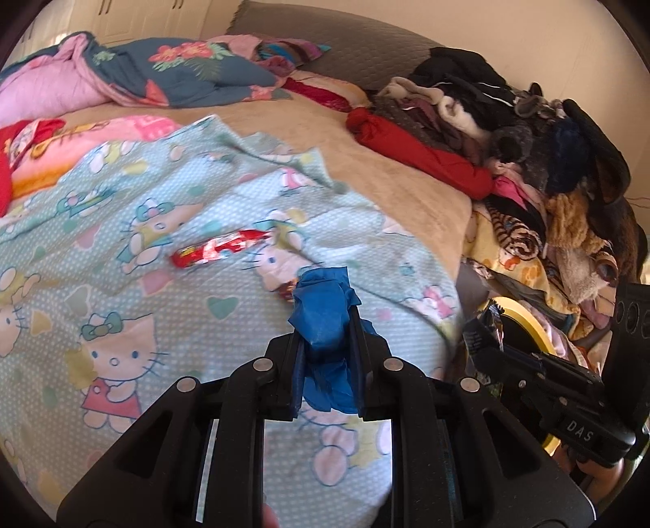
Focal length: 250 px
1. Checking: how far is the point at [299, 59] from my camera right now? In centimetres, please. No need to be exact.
112
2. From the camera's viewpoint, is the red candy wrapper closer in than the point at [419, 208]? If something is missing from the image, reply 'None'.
yes
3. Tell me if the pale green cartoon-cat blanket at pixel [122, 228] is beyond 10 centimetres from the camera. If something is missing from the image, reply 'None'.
yes
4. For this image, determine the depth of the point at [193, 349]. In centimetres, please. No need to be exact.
17
